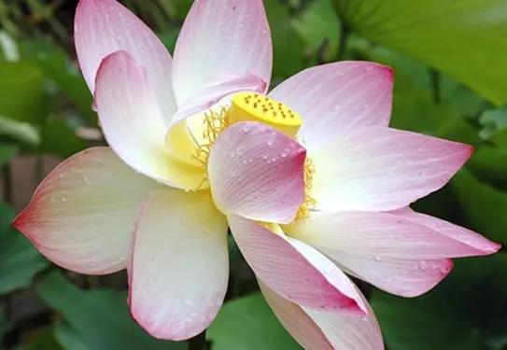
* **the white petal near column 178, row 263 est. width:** 46 millimeters
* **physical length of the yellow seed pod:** 37 millimeters
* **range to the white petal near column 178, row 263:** 571 millimeters
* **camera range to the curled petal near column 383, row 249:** 583 millimeters
